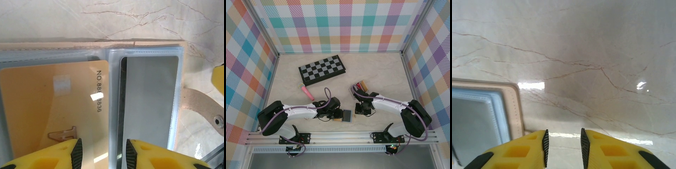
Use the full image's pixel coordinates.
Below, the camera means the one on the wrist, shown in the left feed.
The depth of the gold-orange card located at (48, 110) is 0.078 meters.
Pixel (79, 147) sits 0.084 meters from the camera.
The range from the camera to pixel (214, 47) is 0.168 meters.
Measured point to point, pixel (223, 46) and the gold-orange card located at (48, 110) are 0.187 meters apart.
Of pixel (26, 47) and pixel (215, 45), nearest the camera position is pixel (26, 47).
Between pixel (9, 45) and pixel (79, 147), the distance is 0.061 meters.
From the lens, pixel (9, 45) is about 0.073 meters away.
